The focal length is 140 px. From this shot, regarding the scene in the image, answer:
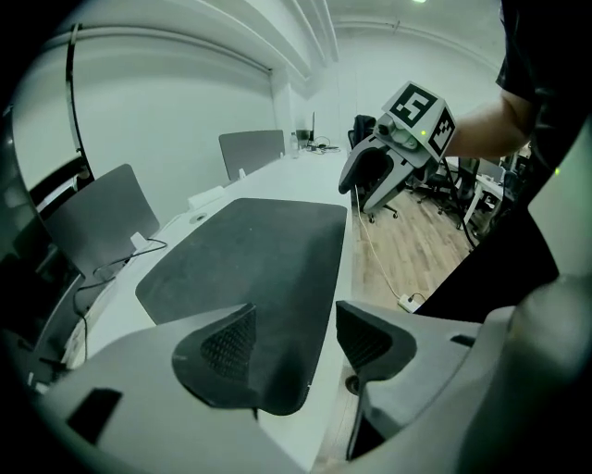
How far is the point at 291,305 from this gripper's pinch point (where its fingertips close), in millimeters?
90

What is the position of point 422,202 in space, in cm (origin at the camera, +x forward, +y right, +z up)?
(189.5, 213.7, 55.9)

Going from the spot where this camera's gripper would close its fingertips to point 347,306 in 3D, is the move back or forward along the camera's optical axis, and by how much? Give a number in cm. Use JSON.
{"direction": "back", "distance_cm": 3.0}

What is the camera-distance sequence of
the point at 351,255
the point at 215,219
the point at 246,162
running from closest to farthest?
the point at 351,255 < the point at 215,219 < the point at 246,162

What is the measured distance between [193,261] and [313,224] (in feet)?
0.936

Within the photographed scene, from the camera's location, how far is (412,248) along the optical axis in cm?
118.8

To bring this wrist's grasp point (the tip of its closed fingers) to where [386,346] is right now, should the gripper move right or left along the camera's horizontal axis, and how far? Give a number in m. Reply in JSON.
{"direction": "right", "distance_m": 0.031}

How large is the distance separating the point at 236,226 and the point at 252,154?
657 mm

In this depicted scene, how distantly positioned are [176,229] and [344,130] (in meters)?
2.603

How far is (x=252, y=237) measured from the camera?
0.312m

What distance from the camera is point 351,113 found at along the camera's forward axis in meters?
1.738

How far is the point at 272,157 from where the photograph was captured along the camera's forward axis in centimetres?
102.0

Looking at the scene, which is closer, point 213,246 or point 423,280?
point 213,246

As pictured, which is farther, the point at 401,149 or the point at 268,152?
the point at 268,152

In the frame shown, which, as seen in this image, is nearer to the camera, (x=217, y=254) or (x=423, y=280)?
(x=217, y=254)

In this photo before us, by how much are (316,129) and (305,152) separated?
46.68 inches

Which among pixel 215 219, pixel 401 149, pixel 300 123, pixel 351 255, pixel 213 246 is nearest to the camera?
pixel 401 149

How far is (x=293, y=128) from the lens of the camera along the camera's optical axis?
1.428 metres

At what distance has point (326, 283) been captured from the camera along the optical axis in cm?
21.0

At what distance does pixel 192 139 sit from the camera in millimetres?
608

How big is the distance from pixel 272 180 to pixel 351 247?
1.758 ft

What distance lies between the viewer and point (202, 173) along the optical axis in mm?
730

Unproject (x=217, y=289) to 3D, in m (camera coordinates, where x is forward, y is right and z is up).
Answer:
(0.209, -0.134, -0.092)

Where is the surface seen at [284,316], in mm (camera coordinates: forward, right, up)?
(174, -17, -110)

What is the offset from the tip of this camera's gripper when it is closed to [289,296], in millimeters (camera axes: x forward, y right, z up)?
(87, -19, -38)

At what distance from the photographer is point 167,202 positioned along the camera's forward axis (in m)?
0.566

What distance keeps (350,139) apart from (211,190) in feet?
6.543
